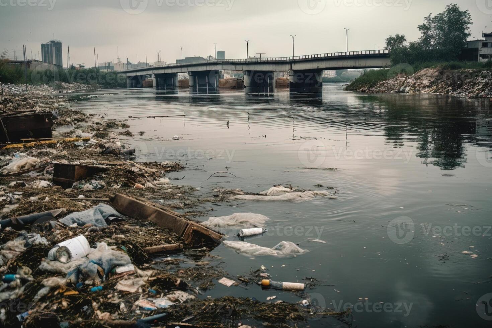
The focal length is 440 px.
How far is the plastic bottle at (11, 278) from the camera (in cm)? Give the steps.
Endpoints: (2, 278), (18, 278)
Real size ~ 17.6 cm
Size in pixels = 18 - 2 = 16 px
Depth = focal length * real size / size in pixels = 440 * 17.6 / 16 = 484.0 cm
